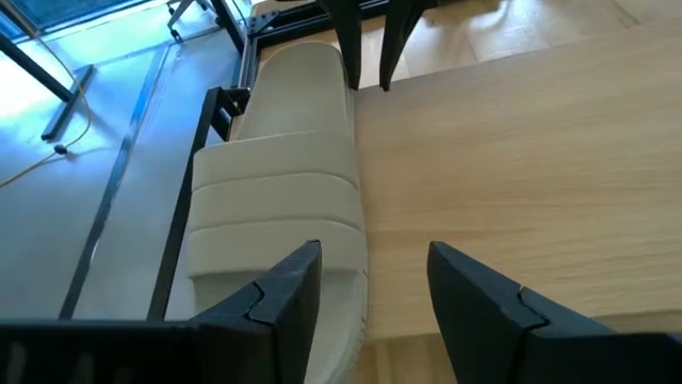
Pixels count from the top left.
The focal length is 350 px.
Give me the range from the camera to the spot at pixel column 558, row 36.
0.477 m
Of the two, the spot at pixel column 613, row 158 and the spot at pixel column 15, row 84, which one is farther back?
the spot at pixel column 15, row 84
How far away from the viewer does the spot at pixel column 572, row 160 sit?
0.210 m
